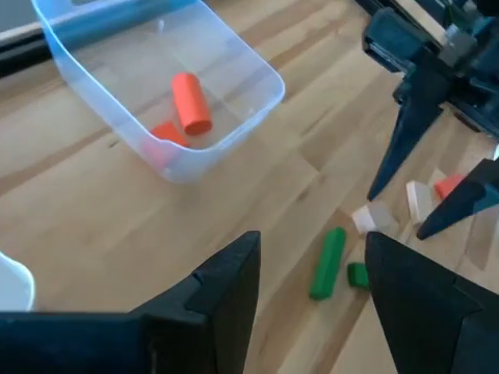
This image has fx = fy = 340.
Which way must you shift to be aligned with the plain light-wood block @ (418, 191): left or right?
right
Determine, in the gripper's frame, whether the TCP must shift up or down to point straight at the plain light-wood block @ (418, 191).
down
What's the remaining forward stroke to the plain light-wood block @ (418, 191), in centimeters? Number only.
33.9
